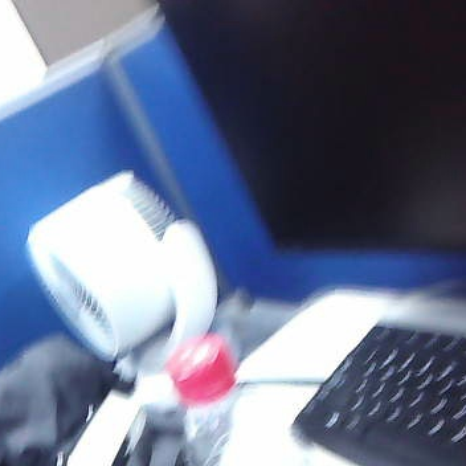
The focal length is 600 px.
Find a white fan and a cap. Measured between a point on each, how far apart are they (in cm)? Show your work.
White fan: pixel (126, 270), depth ~ 68.6 cm
Cap: pixel (203, 367), depth ~ 28.7 cm
Offset in the image plane ~ 9.7 cm
Depth offset = 68.6 - 28.7 = 39.9 cm
Distance = sqrt(offset in the image plane**2 + depth offset**2) = sqrt(9.7**2 + 39.9**2) = 41.1 cm
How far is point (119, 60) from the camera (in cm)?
77.3
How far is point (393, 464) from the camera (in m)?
0.442
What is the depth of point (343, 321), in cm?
67.1
